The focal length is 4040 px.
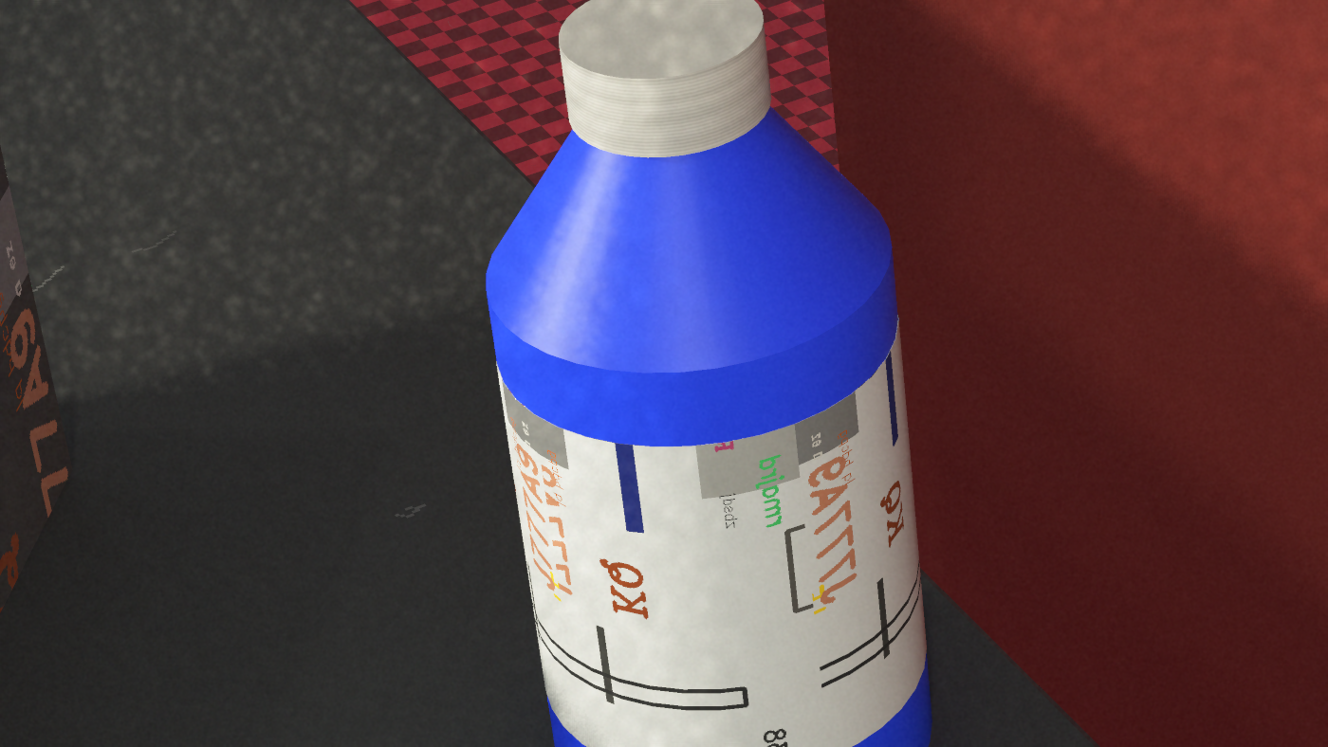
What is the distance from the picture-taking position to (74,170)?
837 millimetres

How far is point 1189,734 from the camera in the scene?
104.0 cm

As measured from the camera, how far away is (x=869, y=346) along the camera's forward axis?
59.7 centimetres

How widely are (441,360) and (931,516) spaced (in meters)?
0.411

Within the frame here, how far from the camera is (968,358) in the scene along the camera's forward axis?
3.580 feet

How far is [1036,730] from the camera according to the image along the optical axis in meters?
0.650

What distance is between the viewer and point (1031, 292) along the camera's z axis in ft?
3.411

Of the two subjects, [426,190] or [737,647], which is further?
[426,190]

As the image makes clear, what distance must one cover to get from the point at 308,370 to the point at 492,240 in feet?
0.176

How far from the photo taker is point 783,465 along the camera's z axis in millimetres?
594

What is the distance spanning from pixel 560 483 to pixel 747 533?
0.029 metres

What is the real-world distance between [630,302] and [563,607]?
0.194 ft

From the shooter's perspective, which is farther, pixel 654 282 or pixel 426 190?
pixel 426 190

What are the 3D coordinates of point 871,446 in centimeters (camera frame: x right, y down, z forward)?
(3.1, 1.1, 60.5)

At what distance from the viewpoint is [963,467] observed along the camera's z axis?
111.9 cm

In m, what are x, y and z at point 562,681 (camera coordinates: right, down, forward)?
(-0.016, 0.048, 0.632)

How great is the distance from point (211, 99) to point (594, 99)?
29.0 cm

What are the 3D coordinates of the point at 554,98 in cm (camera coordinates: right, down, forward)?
(-7.5, -18.9, 277.4)

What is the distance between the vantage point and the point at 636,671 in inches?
24.25

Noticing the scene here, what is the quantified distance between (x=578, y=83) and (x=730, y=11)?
0.084 ft
